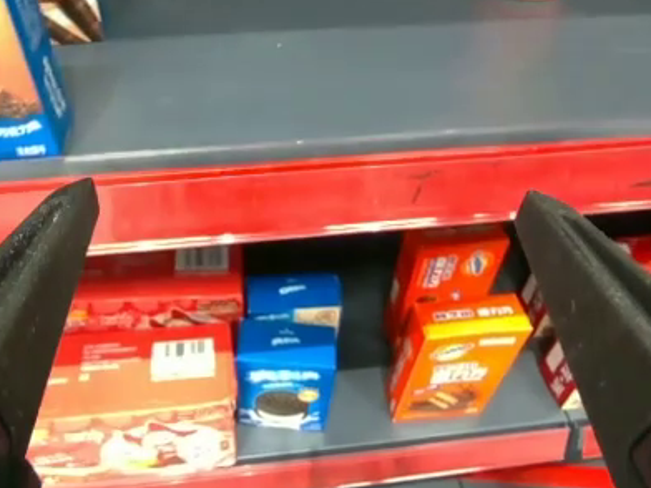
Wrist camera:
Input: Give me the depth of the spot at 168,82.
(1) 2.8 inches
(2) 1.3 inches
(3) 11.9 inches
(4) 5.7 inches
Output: (3) 11.9 inches
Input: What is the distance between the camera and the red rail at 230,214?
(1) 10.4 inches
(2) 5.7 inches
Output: (1) 10.4 inches
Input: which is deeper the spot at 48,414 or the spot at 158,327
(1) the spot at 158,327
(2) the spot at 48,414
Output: (1) the spot at 158,327
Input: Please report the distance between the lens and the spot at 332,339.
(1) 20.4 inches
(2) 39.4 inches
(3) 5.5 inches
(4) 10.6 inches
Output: (1) 20.4 inches
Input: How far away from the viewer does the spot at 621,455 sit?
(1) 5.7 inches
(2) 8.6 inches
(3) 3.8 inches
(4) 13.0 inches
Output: (3) 3.8 inches
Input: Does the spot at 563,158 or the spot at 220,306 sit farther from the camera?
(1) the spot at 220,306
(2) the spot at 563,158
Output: (1) the spot at 220,306
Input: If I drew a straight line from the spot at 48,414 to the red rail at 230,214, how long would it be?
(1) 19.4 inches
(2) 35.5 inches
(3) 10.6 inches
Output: (3) 10.6 inches
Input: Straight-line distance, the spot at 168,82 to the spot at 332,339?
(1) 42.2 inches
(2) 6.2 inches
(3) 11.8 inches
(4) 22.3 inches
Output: (3) 11.8 inches
